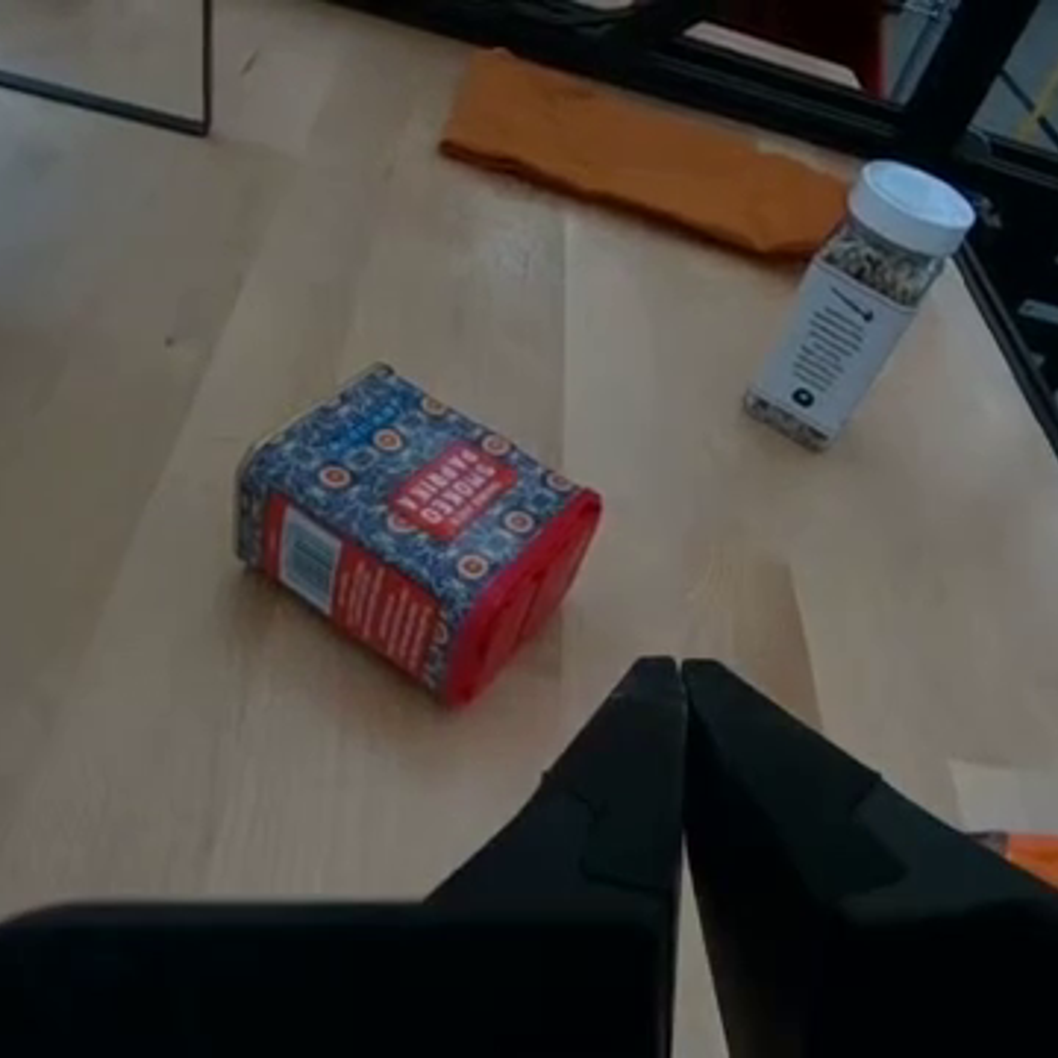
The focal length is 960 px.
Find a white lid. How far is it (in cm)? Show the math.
Location: (912, 207)
Edge pixels: (856, 180), (964, 234)
Size in the image = sqrt((964 - 856)^2 + (234 - 180)^2) = 121 px
Physical size ≈ 4.3 cm
Depth = focal length * physical size / size in the image = 960 * 4.3 / 121 = 34.1 cm
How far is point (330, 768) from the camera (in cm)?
24.4
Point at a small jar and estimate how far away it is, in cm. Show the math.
Location: (877, 263)
Edge pixels: (783, 430), (928, 177)
Size in the image = sqrt((928 - 783)^2 + (430 - 177)^2) = 292 px
Physical size ≈ 10.9 cm
Depth = focal length * physical size / size in the image = 960 * 10.9 / 292 = 35.8 cm
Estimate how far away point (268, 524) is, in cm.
25.8
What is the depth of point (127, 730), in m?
0.24
